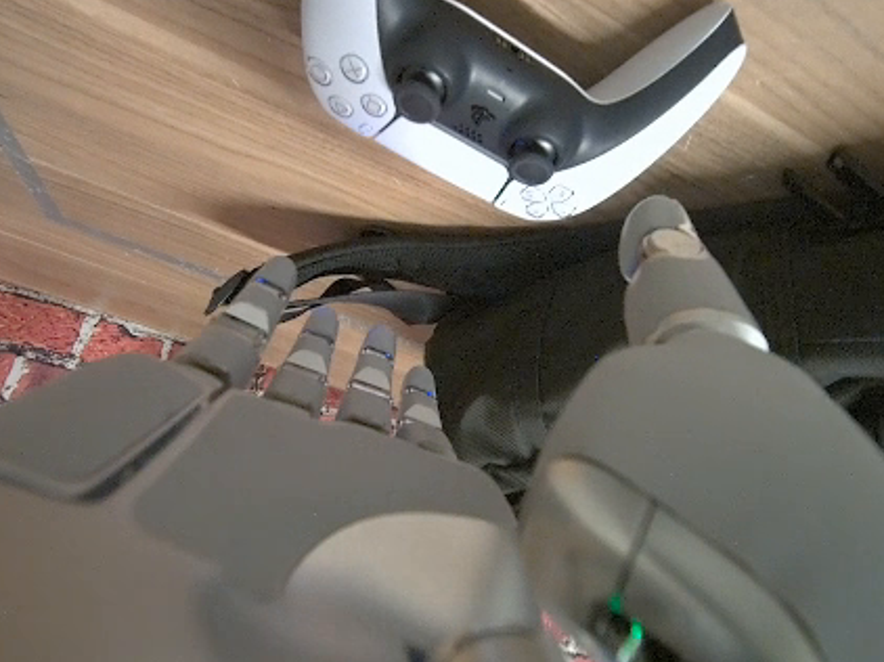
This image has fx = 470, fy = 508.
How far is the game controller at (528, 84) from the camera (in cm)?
17.1
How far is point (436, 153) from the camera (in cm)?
19.6
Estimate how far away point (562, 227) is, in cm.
29.0
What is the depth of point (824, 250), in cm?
20.4
